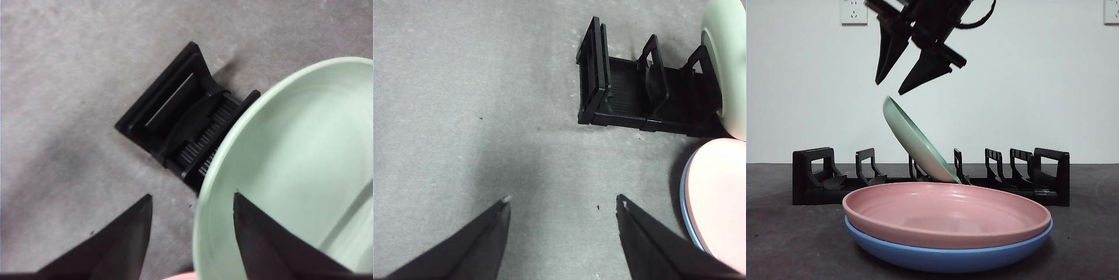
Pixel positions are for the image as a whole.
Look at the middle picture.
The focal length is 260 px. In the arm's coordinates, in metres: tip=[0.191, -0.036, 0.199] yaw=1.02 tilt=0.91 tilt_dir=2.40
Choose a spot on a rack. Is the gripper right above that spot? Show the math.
Rack: at (618, 94)
Where the gripper would land: (524, 255)
Error right in the picture ~ 0.123 m
Error up in the picture ~ 0.224 m
Picture right, in the arm's axes = (cos(yaw), sin(yaw)) = (cos(1.02), sin(1.02)) = (0.523, 0.852)
Picture up, in the arm's axes = (-sin(yaw), cos(yaw)) = (-0.852, 0.523)
Move = error right * picture right + error up * picture up = 0.123 * (0.523, 0.852) + 0.224 * (-0.852, 0.523) = (-0.127, 0.222) m
Goal = tip + move = (0.191, -0.036) + (-0.127, 0.222) = (0.064, 0.186) m
Length of the move = sqrt((-0.127)**2 + 0.222**2) = 0.256 m
Lined up (within 0.02 m)? 0.256 >= 0.02, so no
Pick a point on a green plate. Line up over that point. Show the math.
Green plate: at (729, 70)
Where the gripper would land: (524, 255)
Error right in the picture ~ 0.199 m
Error up in the picture ~ 0.179 m
Picture right, in the arm's axes = (cos(yaw), sin(yaw)) = (cos(1.02), sin(1.02)) = (0.523, 0.852)
Picture up, in the arm's axes = (-sin(yaw), cos(yaw)) = (-0.852, 0.523)
Move = error right * picture right + error up * picture up = 0.199 * (0.523, 0.852) + 0.179 * (-0.852, 0.523) = (-0.048, 0.263) m
Goal = tip + move = (0.191, -0.036) + (-0.048, 0.263) = (0.143, 0.227) m
Length of the move = sqrt((-0.048)**2 + 0.263**2) = 0.267 m
Already lined up (within 0.02 m)? 0.267 >= 0.02, so no
